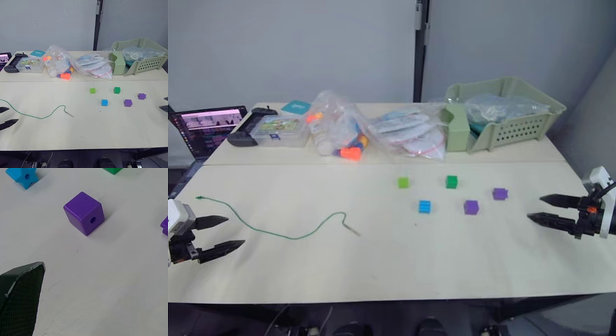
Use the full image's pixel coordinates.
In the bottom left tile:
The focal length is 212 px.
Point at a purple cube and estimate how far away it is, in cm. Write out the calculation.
Pixel: (83, 213)
Edge pixels: (72, 198), (97, 226)
Apparent size = √((97 - 72)² + (226 - 198)²) = 38 px
Actual size ≈ 3.8 cm
Distance from the camera = focal length × actual size / apparent size = 212 × 3.8 / 38 = 21.2 cm
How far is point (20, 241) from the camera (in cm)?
22.7
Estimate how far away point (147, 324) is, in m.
0.16
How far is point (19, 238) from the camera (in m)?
0.23
